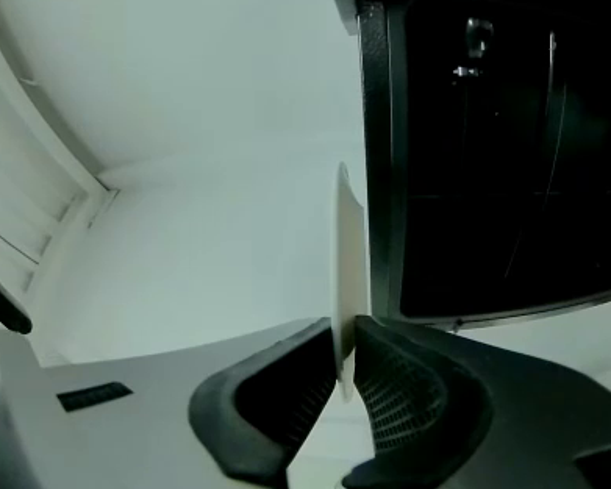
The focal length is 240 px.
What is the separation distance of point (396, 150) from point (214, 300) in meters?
0.879

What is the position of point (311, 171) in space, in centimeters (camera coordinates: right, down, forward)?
(2.3, -34.2, 107.1)

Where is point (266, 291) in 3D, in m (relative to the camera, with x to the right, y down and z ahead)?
(-0.138, 0.165, 0.850)

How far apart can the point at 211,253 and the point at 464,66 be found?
103.6cm

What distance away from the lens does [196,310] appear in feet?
2.916

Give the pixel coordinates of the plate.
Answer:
(344, 275)

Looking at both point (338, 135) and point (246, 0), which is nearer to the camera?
point (246, 0)

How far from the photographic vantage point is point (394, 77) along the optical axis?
0.436ft

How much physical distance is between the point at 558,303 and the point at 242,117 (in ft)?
3.596

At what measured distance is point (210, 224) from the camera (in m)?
1.098

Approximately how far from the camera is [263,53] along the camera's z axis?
2.090ft

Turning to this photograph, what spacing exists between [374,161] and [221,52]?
32.87 inches

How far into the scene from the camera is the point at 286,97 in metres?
0.772

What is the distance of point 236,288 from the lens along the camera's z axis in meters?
0.890

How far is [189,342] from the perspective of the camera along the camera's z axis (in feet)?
2.718

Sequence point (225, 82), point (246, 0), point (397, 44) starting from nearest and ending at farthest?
1. point (397, 44)
2. point (246, 0)
3. point (225, 82)

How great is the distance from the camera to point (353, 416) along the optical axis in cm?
58.6

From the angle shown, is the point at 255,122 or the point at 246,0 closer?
the point at 246,0
